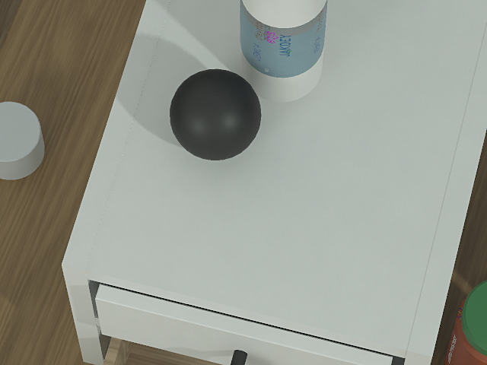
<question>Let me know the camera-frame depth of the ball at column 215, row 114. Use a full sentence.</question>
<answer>The camera sees the ball at column 215, row 114 at a depth of 1.40 meters.</answer>
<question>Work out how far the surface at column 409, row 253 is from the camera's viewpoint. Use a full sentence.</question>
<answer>The range from the camera to the surface at column 409, row 253 is 1.43 meters.</answer>
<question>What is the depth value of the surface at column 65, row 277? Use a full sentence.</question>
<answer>From the look of it, the surface at column 65, row 277 is 1.45 meters from the camera.</answer>
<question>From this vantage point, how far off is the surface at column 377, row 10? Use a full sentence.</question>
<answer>From the look of it, the surface at column 377, row 10 is 1.51 meters from the camera.</answer>
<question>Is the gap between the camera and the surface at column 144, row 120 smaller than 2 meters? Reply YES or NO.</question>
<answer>YES</answer>
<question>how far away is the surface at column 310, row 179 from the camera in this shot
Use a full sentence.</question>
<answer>The picture puts the surface at column 310, row 179 at a depth of 1.45 meters.</answer>
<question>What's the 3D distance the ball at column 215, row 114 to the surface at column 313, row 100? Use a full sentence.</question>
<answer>Between the ball at column 215, row 114 and the surface at column 313, row 100, the distance is 0.10 meters.</answer>
